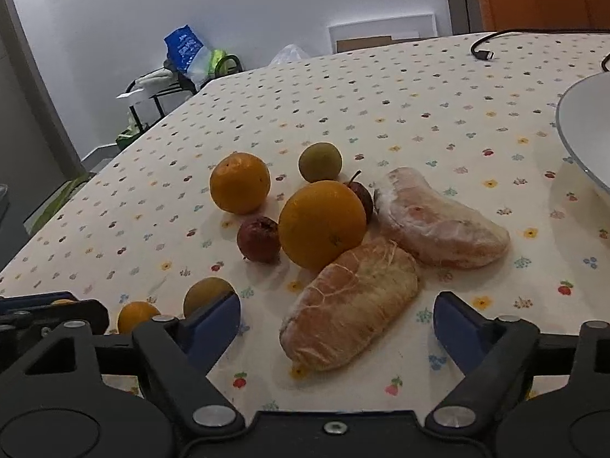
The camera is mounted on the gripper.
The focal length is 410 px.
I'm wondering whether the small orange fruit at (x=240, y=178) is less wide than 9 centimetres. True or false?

true

